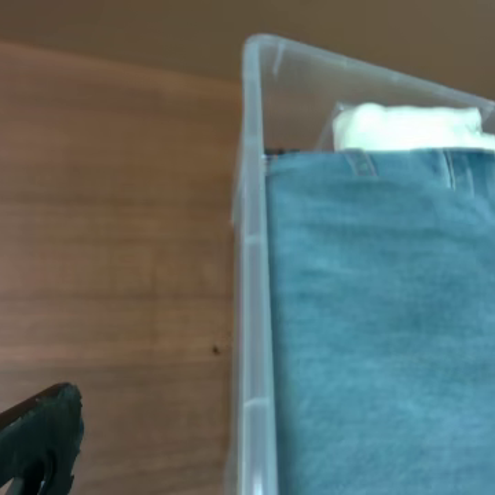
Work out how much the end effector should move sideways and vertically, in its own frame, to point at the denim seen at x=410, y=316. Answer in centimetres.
right: 5.4 centimetres; down: 5.5 centimetres
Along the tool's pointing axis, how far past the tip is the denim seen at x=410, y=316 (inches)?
about 4.4 inches
